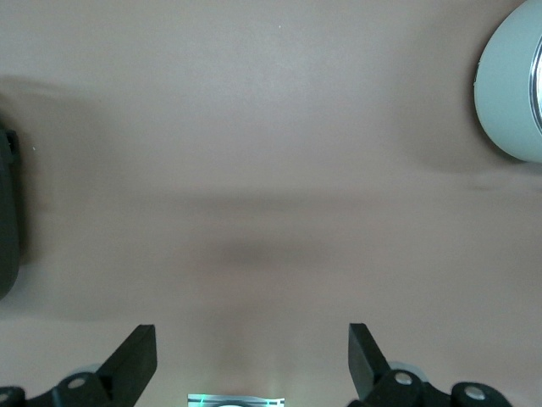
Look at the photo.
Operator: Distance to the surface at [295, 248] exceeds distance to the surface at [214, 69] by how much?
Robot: 3.0 inches
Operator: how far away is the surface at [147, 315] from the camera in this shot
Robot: 24.0 inches
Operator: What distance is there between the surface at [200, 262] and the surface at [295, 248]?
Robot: 6.7 inches
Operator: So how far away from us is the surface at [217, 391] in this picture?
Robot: 25.9 inches
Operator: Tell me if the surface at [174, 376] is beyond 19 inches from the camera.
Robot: Yes
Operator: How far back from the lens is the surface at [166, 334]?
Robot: 24.5 inches
